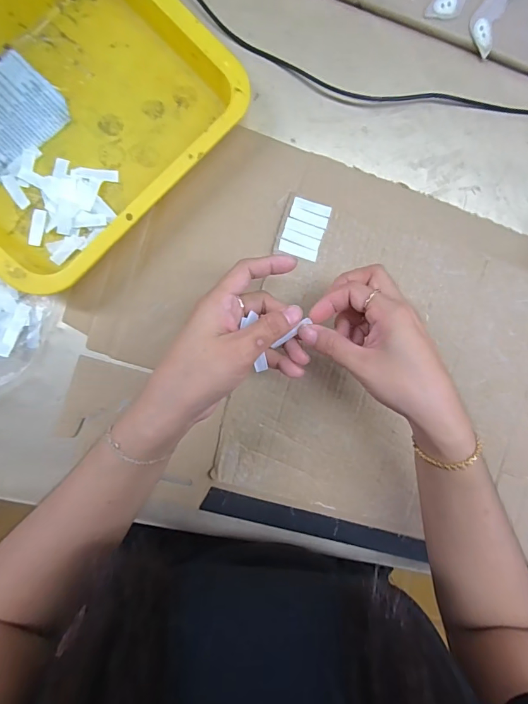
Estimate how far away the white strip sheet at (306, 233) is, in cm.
37.9
